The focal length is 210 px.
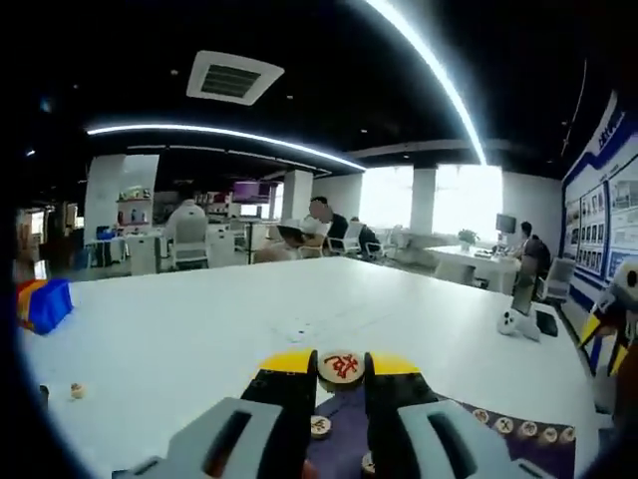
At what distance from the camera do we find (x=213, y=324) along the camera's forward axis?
0.361 meters

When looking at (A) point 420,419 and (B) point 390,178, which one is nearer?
(A) point 420,419

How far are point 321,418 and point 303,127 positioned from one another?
4045mm

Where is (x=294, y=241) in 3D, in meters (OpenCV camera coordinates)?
(-0.429, -0.165, 2.256)

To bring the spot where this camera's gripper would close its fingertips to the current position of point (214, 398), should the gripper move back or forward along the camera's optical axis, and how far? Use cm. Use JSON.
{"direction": "forward", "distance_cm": 6.0}

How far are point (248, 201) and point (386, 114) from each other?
2.531 meters

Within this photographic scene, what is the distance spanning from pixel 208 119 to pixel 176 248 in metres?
2.245

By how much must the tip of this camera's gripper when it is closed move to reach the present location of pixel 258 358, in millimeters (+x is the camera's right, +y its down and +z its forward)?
(-115, 108, 162)

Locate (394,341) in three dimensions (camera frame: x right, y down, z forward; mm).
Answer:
(114, 160, 367)

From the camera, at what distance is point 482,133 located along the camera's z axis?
2.407 m

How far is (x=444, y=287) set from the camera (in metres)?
0.721

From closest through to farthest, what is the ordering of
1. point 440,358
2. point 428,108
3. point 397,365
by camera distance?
point 397,365 → point 440,358 → point 428,108

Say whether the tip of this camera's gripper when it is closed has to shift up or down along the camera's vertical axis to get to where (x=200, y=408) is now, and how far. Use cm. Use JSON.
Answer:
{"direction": "down", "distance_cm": 12.7}

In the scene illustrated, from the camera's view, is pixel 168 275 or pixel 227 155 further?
pixel 227 155

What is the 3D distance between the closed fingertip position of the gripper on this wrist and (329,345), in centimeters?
24.7

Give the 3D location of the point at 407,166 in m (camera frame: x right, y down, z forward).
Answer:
(1.859, -2.315, 4.778)

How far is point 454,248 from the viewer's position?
255.4 cm

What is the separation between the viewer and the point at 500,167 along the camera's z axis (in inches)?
124.15

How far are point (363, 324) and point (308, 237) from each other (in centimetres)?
199.5

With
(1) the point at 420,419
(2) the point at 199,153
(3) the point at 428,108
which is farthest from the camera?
(2) the point at 199,153

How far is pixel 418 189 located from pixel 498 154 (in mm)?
2220

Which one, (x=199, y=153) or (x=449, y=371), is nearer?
(x=449, y=371)

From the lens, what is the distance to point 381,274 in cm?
87.3

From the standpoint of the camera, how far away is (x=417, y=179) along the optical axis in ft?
15.171

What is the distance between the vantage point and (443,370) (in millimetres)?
269

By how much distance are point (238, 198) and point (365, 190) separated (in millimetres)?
3793

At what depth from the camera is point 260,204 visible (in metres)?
2.961
